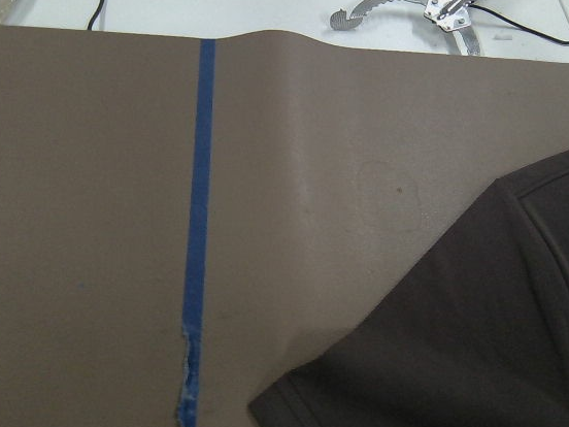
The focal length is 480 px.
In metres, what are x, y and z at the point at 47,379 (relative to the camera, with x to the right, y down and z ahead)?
(-0.110, 0.077, 0.225)

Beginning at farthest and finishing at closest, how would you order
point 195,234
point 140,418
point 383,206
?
point 383,206
point 195,234
point 140,418

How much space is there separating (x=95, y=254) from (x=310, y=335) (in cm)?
12.1

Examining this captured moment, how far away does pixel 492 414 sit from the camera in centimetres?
24.2

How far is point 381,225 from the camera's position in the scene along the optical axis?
0.284 m

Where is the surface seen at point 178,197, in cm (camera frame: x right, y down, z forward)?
(-6.0, -0.9, 27.7)

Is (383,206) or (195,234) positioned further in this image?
(383,206)

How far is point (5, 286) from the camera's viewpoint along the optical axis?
243 millimetres

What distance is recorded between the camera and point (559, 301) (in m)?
0.275

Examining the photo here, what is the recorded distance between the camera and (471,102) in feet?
1.110

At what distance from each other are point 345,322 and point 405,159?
0.117m

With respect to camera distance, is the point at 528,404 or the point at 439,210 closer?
the point at 528,404

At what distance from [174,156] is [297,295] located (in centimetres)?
11.1

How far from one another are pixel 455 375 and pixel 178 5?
1.400 ft

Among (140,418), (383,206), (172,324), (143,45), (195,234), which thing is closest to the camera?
(140,418)

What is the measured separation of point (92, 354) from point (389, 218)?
0.177 m

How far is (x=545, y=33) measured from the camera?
0.528 m

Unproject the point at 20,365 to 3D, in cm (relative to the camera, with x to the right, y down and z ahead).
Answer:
(-12.3, 7.1, 22.7)

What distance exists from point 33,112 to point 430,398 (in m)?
0.277

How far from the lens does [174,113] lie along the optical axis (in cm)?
30.3

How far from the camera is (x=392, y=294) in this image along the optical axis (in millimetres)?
265

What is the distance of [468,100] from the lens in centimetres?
33.9

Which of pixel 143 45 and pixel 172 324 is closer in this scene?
pixel 172 324
